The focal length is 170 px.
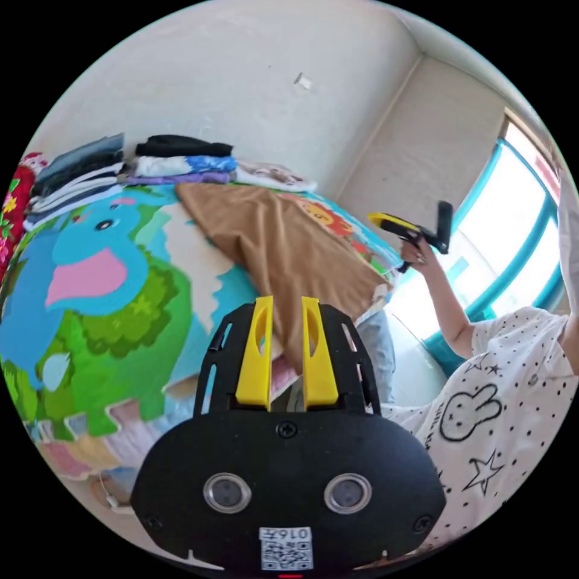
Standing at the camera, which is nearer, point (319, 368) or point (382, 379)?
point (319, 368)

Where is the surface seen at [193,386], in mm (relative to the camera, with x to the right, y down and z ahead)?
(-115, 109, 165)

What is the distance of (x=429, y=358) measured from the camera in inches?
59.26

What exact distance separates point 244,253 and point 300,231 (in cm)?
21.6

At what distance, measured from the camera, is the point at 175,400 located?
5.54 inches

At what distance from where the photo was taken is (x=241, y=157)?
0.841 metres

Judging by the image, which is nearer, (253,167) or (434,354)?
(253,167)

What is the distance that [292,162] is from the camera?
1.092m

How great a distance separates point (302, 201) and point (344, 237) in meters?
0.321

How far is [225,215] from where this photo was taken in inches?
15.10

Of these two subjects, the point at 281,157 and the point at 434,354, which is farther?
the point at 434,354

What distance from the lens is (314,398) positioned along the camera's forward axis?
0.060 metres

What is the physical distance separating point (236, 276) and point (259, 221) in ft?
0.679

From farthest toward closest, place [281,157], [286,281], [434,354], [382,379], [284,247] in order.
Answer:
[434,354] > [281,157] > [382,379] > [284,247] > [286,281]

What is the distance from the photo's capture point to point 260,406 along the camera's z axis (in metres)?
0.060

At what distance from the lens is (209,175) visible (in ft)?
1.695

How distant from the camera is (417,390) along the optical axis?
1145mm

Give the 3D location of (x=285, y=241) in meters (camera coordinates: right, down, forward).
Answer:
(-0.012, -0.127, 0.395)

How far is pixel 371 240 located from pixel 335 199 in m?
1.378

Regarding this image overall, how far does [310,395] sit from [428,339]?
232.9cm

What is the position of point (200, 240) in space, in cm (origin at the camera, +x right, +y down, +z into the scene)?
(-18.2, -11.0, 30.5)

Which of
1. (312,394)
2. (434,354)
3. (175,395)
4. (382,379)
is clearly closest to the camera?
(312,394)

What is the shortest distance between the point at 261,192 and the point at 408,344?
1.905 m
